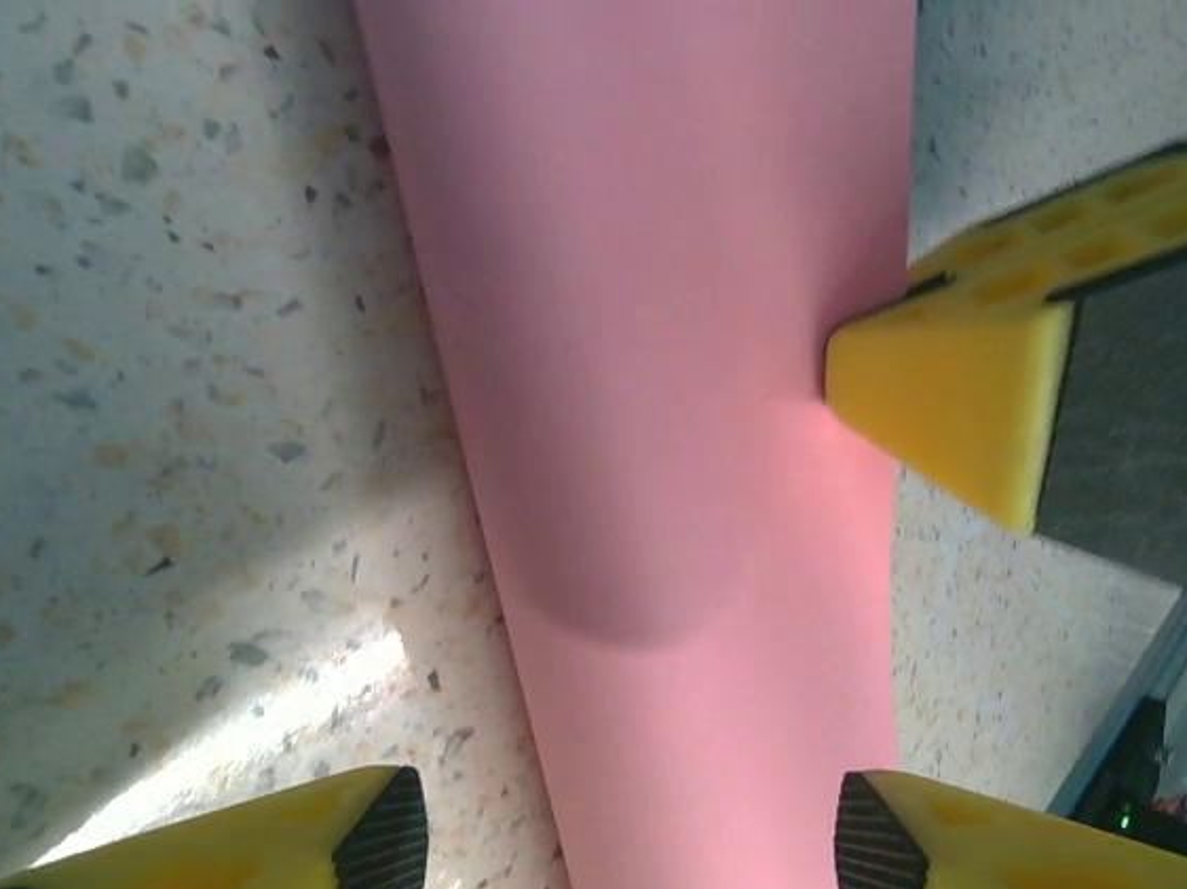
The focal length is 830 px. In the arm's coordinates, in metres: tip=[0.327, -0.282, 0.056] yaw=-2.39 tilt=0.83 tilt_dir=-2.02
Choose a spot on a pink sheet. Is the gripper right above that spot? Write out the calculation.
Pink sheet: at (653, 188)
Where the gripper would land: (421, 690)
Offset right in the picture ≈ 0.021 m
Offset up in the picture ≈ 0.071 m
Picture right, in the arm's axes = (cos(yaw), sin(yaw)) = (cos(-2.39), sin(-2.39)) = (-0.731, -0.683)
Picture up, in the arm's axes = (-sin(yaw), cos(yaw)) = (0.683, -0.731)
Move = offset right * picture right + offset up * picture up = 0.021 * (-0.731, -0.683) + 0.071 * (0.683, -0.731) = (0.033, -0.066) m
Target = tip + move = (0.327, -0.282) + (0.033, -0.066) = (0.360, -0.348) m
Length of the move = sqrt(0.033^2 + (-0.066)^2) = 0.074 m
Lined up (within 0.02 m)? 0.074 >= 0.02, so no
